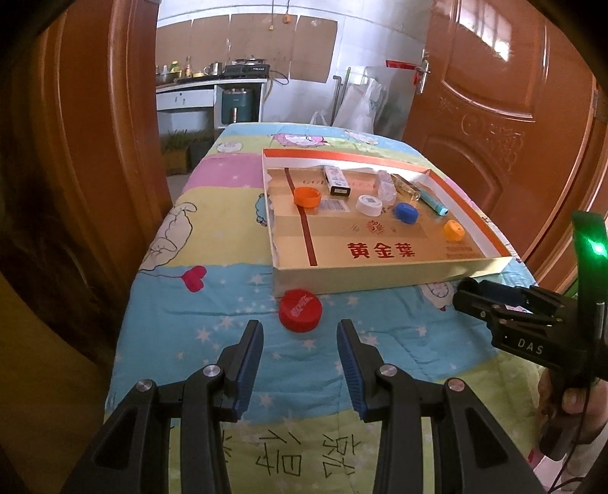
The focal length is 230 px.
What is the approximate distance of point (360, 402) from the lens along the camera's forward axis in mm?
69

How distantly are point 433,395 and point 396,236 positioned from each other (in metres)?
0.20

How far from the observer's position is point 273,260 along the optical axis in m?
0.15

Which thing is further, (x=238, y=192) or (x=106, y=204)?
(x=238, y=192)

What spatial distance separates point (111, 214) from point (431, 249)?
12.40 inches

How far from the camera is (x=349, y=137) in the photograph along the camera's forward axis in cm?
51.3

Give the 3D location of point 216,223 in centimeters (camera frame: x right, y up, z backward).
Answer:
(-8.6, 4.3, -22.0)

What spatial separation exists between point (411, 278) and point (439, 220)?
6.15 inches

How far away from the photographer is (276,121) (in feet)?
5.70

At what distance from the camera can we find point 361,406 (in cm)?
6.7

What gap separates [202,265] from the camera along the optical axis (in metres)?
0.18

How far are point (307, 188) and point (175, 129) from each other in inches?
77.26

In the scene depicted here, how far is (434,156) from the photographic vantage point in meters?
0.78

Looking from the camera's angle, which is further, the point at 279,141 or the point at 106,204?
the point at 279,141

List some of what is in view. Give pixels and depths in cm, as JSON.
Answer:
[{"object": "kitchen counter", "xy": [213, 81], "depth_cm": 107.8}, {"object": "red cap", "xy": [300, 310], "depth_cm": 15.5}, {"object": "shallow cardboard tray", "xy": [342, 280], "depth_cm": 17.0}]

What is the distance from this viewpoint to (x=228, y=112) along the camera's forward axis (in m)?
1.36

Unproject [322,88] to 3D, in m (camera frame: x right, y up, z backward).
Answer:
(0.175, 1.532, -1.581)

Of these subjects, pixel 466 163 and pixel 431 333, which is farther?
pixel 466 163
